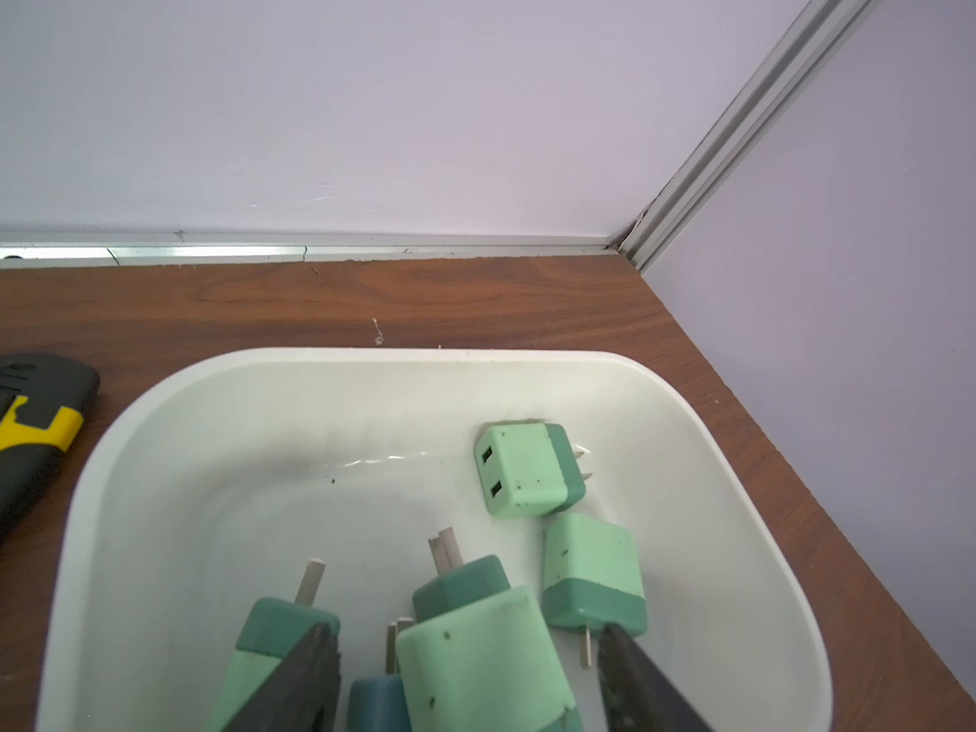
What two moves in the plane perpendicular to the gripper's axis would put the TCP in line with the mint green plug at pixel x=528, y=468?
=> right 3.2cm; down 2.9cm
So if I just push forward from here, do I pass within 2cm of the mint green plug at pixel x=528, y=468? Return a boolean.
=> false
